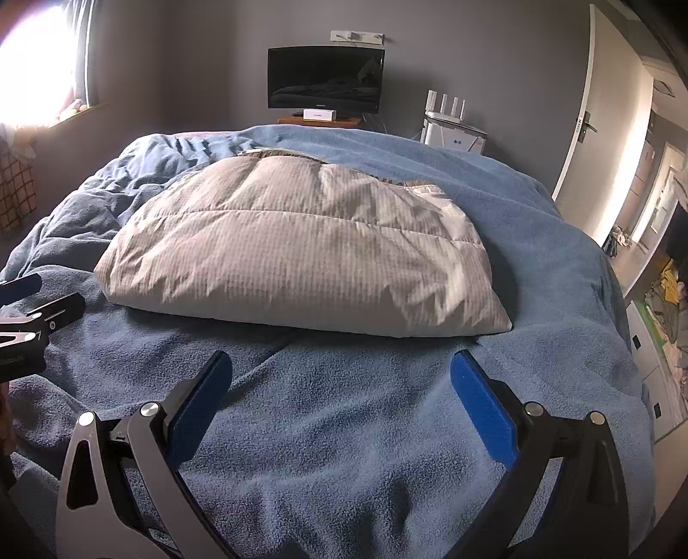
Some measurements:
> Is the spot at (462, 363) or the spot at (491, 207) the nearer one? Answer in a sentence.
For the spot at (462, 363) versus the spot at (491, 207), closer to the camera is the spot at (462, 363).
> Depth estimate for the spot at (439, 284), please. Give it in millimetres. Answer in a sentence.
The distance between the camera and the spot at (439, 284) comes out to 271 mm.
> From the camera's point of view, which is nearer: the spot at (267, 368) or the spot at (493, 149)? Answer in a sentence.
In the depth comparison of the spot at (267, 368) and the spot at (493, 149), the closer one is the spot at (267, 368).
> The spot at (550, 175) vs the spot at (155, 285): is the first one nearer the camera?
No.
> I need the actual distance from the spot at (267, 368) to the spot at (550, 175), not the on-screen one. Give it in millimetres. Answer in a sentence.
The distance of the spot at (267, 368) from the spot at (550, 175) is about 2190 mm.
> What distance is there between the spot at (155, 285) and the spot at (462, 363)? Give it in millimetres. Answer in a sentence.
A straight line from the spot at (155, 285) to the spot at (462, 363) would be 294 mm long.
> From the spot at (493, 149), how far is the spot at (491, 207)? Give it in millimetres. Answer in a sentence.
From the spot at (493, 149) to the spot at (491, 207) it is 1483 mm.
